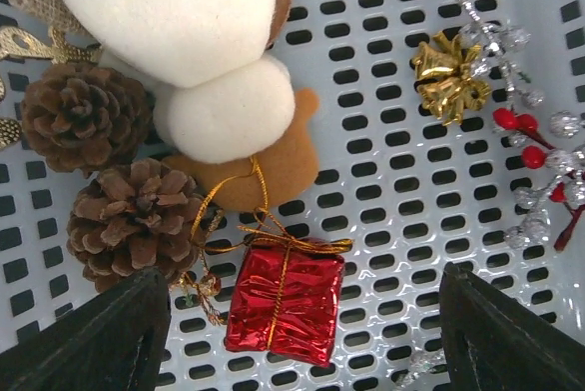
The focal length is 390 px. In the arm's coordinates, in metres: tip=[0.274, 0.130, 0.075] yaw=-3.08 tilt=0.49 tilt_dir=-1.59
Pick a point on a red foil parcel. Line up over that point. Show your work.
Red foil parcel: at (285, 303)
Spot straight below the gripper: (304, 263)
Offset right in the picture ≈ -0.007 m
Offset up in the picture ≈ -0.012 m
Picture right, in the arm's axes = (cos(yaw), sin(yaw)) = (cos(-3.08), sin(-3.08)) = (-0.998, -0.062)
Picture up, in the arm's axes = (-sin(yaw), cos(yaw)) = (0.062, -0.998)
Move = offset right * picture right + offset up * picture up = -0.007 * (-0.998, -0.062) + (-0.012) * (0.062, -0.998) = (0.006, 0.012) m
Goal = tip + move = (0.274, 0.130) + (0.006, 0.012) = (0.280, 0.142) m
Length of the move = sqrt(0.006^2 + 0.012^2) = 0.013 m
Already lined up (within 0.02 m)? 0.013 < 0.02, so yes
